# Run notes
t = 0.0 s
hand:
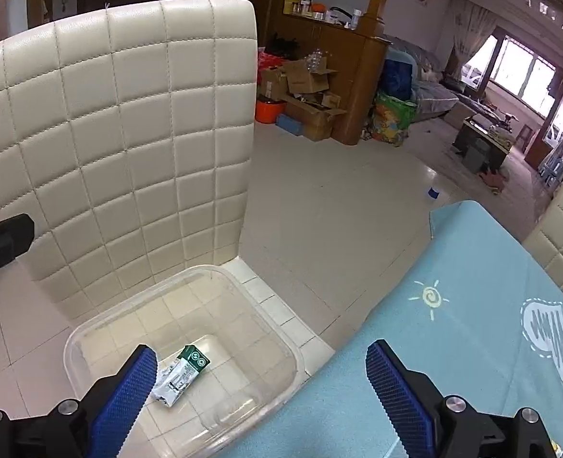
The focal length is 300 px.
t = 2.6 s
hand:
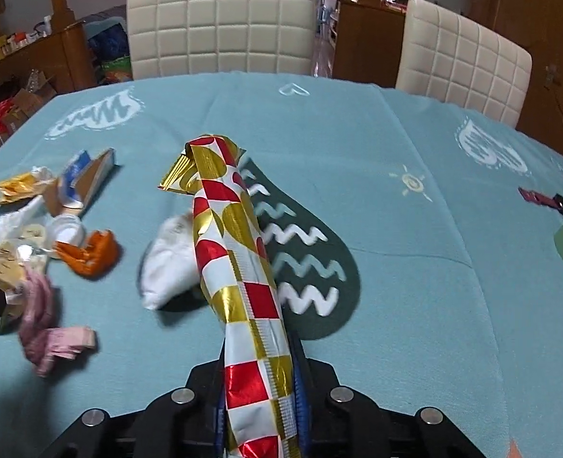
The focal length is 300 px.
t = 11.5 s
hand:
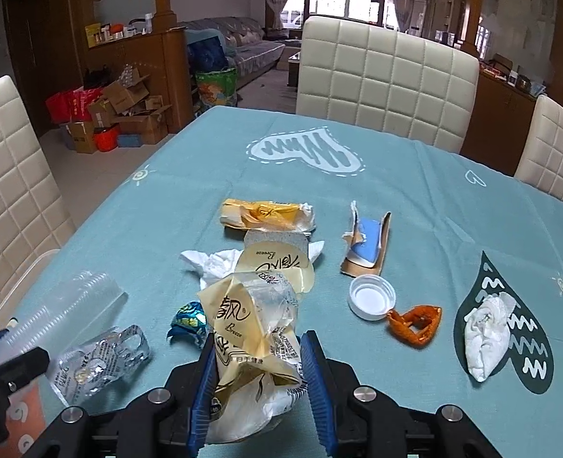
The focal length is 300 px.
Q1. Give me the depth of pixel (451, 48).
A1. About 0.48 metres

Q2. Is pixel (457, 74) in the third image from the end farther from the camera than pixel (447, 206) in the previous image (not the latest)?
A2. Yes

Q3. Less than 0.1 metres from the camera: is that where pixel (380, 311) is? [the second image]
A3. No

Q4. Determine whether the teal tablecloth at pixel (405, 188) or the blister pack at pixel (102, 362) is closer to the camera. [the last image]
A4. The blister pack

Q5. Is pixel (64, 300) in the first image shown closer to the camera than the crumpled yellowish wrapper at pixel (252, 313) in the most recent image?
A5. No

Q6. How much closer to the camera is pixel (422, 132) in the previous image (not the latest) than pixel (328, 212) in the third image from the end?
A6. 1.20 metres

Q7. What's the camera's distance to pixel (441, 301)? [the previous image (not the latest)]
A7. About 0.18 metres

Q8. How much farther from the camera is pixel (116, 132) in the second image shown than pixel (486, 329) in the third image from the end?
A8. 0.07 metres

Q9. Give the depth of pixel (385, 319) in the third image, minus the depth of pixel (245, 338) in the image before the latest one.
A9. 0.14 metres

